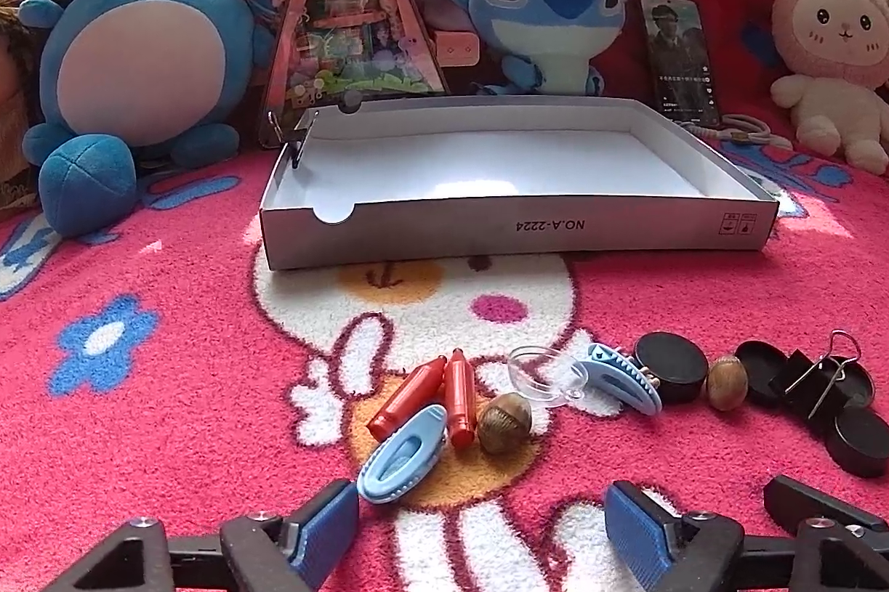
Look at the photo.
1. Teleop here, how wide is the small brown nut @ (507, 419) so I can set the jaws? Reply in plain English.
About 0.019m across.
2. Estimate how far from the lens the white box @ (430, 176) is. Reply in plain English.
0.358m, roughly.
3. Find the distance between the blue clip @ (402, 462) and the white box @ (430, 176). Reply in plain English.
Around 0.247m, point to point.
4. Where along the depth axis is the blue clip @ (402, 462), counting from the camera? Reply in plain English.
Depth: 0.169m.
